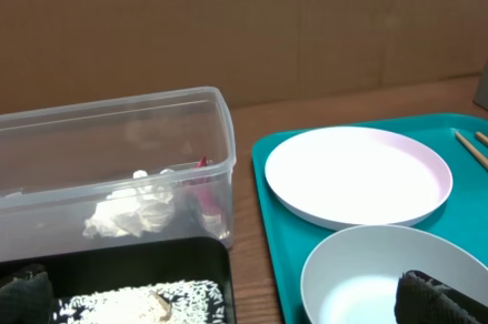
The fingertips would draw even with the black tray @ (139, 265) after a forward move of 0.15 meters.
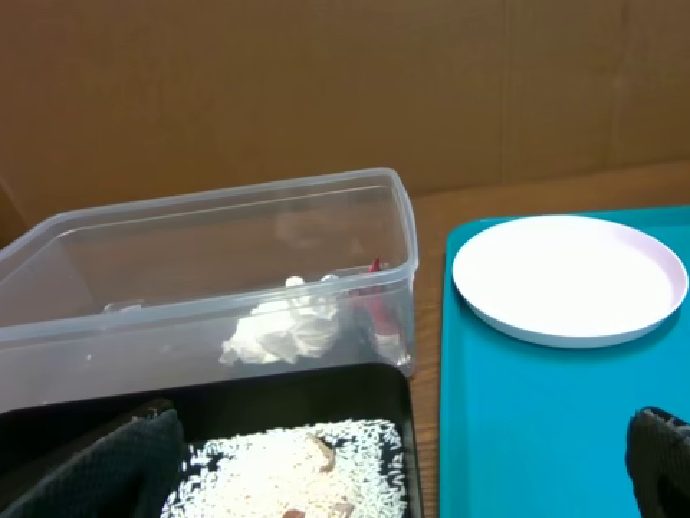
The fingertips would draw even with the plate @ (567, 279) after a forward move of 0.29 meters.
